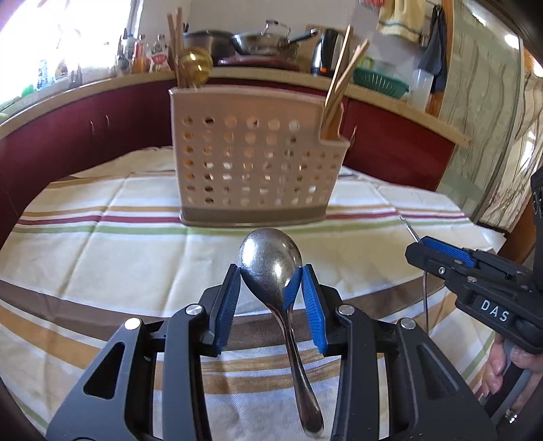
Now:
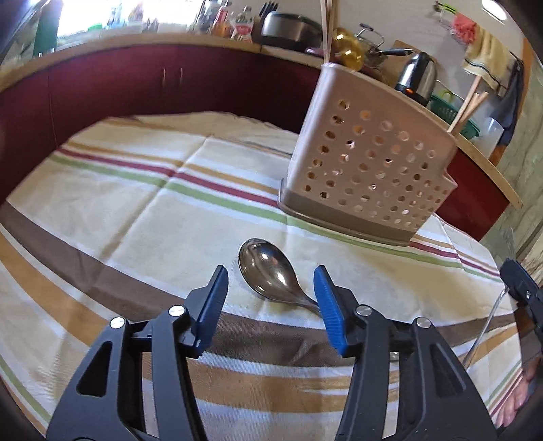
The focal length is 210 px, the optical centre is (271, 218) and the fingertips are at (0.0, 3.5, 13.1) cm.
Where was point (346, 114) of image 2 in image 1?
[193, 127]
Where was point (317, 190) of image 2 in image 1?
[202, 198]
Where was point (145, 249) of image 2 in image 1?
[84, 282]
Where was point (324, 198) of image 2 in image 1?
[212, 203]
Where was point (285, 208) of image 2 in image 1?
[185, 221]
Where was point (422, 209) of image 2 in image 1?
[317, 180]
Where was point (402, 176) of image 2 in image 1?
[271, 158]
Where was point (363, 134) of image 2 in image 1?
[214, 137]
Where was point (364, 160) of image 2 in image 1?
[224, 158]
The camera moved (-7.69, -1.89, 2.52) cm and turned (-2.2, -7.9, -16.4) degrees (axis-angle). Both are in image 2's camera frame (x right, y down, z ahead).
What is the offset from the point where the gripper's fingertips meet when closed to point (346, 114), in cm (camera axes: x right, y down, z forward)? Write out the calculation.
Match in image 1: (193, 127)
Lens distortion: too large to triangulate
Depth by eye ~ 13.8 cm
Right of the camera ~ 5.7 cm
Down from the camera ~ -8.0 cm
Offset = (right, down, depth) - fingertips = (5.7, -8.0, 13.8) - (0.0, 3.5, 13.1) = (5.7, -11.5, 0.7) cm
If I closed now, would that point be between the fingertips? no
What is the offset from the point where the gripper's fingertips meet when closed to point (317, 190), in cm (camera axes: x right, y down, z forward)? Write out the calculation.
Match in image 1: (202, 198)
Lens distortion: small
With the camera's turn undone = (202, 198) rotated by (2.2, 7.9, 16.4) degrees = (241, 177)
Shift in x = 241 - 317 = -76 px
Pixels from centre = 241 - 271 = -30 px
Depth = (focal length * move right - pixels from centre * move ahead) / shift = (210 * (-7.69) - (-30) * 2.52) / (-76) = (-1614.9 - (-75.6)) / (-76) = -1539.3 / (-76) = 20.3 cm
Right of the camera ~ 4.5 cm
Down from the camera ~ -2.8 cm
Offset = (right, down, depth) - fingertips = (4.5, -2.8, 20.3) - (0.0, 3.5, 13.1) = (4.5, -6.3, 7.2) cm
If I closed now, would that point be between the fingertips? no
